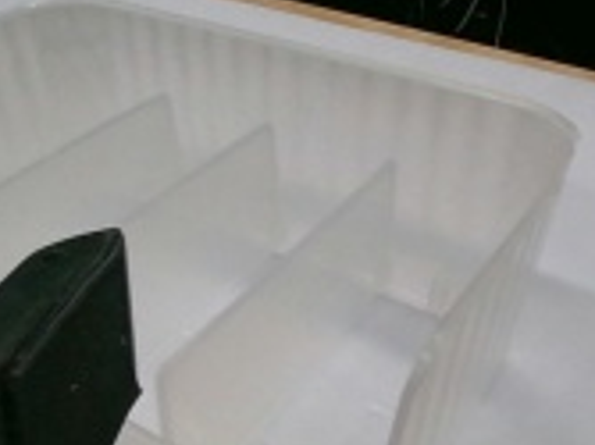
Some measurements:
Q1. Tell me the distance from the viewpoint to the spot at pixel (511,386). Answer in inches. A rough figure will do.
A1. 11 inches

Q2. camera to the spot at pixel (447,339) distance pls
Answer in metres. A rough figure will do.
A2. 0.17 metres

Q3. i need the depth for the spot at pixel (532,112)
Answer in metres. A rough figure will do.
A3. 0.24 metres

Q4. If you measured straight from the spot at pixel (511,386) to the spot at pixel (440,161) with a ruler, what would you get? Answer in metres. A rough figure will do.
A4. 0.08 metres

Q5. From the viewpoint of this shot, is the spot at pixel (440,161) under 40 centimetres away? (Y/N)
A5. Y

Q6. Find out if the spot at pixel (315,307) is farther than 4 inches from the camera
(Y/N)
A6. Y

